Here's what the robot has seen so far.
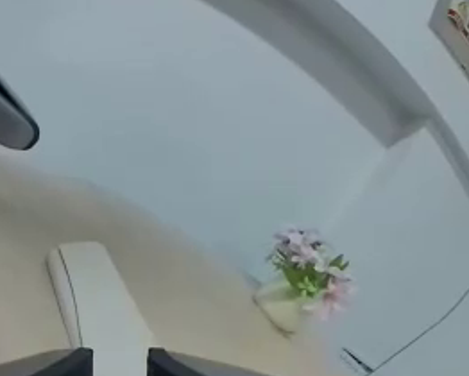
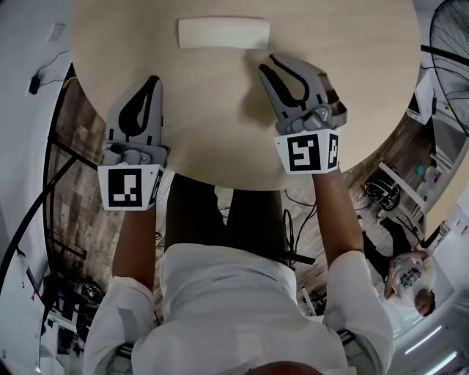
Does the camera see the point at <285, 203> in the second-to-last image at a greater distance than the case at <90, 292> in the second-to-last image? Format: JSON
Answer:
{"estimate": true}
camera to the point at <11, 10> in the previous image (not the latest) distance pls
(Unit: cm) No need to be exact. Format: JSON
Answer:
{"estimate_cm": 64}
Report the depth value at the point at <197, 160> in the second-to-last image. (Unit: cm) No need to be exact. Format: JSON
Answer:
{"estimate_cm": 88}
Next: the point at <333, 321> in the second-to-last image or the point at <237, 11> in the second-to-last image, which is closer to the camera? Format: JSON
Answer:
{"estimate": "point at <237, 11> in the second-to-last image"}
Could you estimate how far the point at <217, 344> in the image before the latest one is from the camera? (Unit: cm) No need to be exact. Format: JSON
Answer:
{"estimate_cm": 29}
